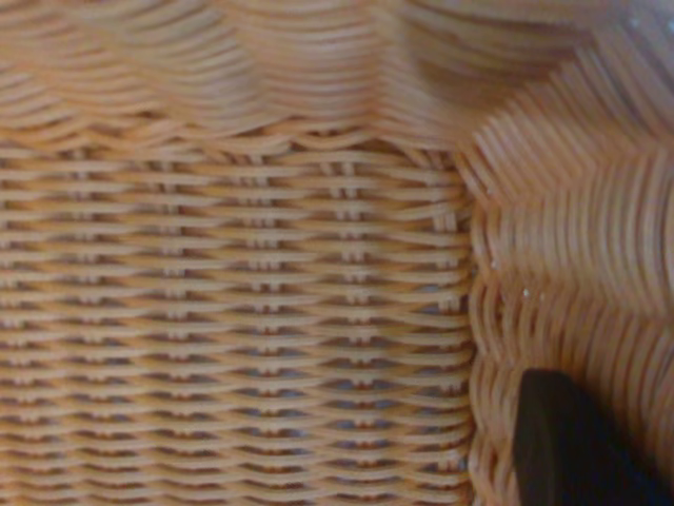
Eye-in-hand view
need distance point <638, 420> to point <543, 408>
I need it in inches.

About 0.6in.

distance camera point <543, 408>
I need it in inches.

About 4.2in.

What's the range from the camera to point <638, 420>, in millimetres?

About 100mm.

